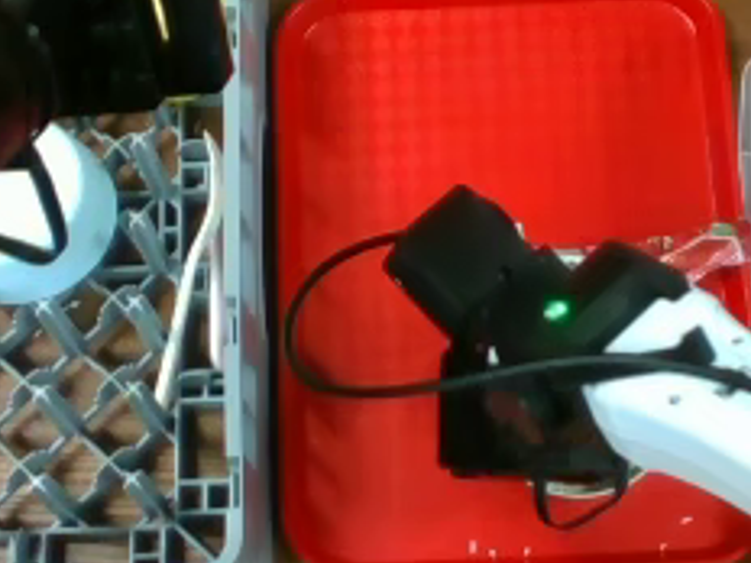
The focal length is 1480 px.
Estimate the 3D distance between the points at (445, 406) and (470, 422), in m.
0.02
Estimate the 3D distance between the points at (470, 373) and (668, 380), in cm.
23.2
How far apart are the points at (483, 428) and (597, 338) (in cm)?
19.5
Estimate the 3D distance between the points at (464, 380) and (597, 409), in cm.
19.6
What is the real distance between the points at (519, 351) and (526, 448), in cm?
14.1
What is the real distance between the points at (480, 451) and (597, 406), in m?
0.19
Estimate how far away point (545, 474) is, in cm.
77.7
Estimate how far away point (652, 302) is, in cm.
58.8
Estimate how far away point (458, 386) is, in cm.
77.7
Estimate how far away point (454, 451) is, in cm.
76.8
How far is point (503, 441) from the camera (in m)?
0.76
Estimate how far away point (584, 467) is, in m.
0.77
